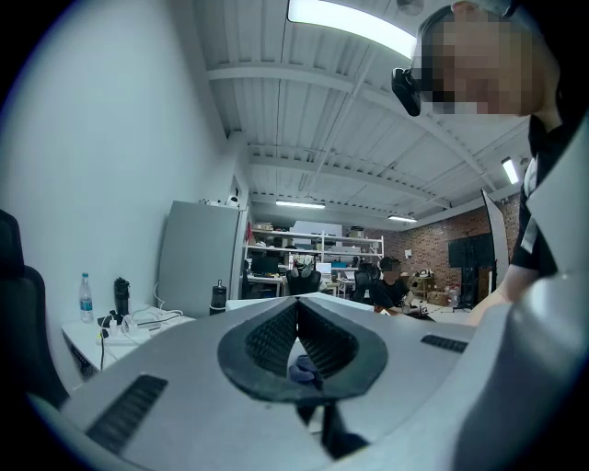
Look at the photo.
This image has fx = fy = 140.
What's farther from the viewpoint: the spot at (x=213, y=164) or the spot at (x=328, y=165)? Reply in plain English.
I'd go with the spot at (x=328, y=165).
How far back from the lens is the spot at (x=238, y=166)? Reply in plain English.
1.75 metres.
How far from the camera would you say the spot at (x=232, y=244) is? Reply in plain English.
The depth is 0.86 metres.
As seen in the photo, which lies farther from the camera: the spot at (x=381, y=143) or the spot at (x=189, y=235)? Reply in plain English.
It would be the spot at (x=381, y=143).
Depth of the spot at (x=269, y=178) from the viewer? Reply in plain English.
Estimated at 3.03 metres.
